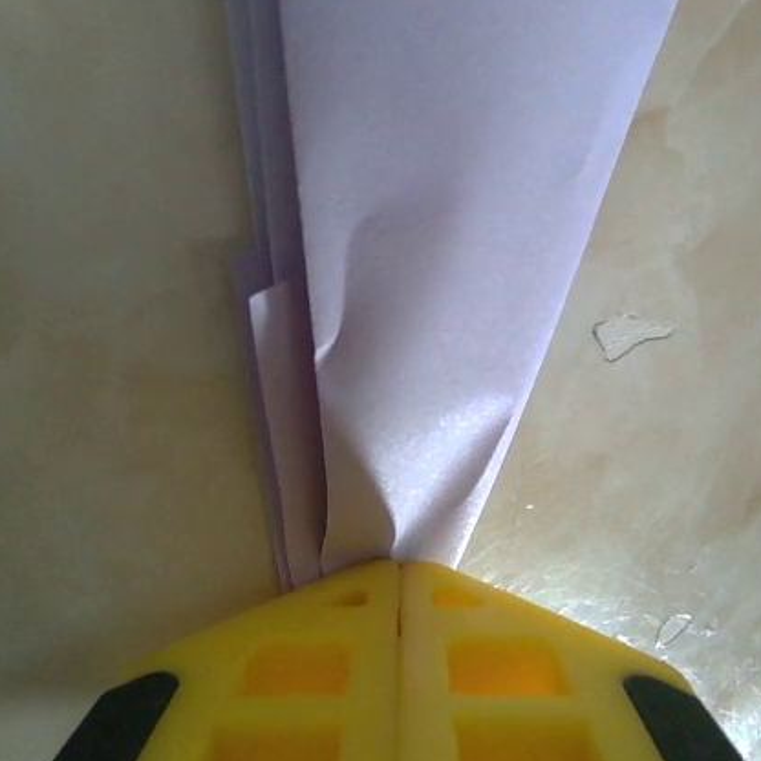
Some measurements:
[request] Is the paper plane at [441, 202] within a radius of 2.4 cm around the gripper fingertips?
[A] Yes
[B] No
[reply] [B] No
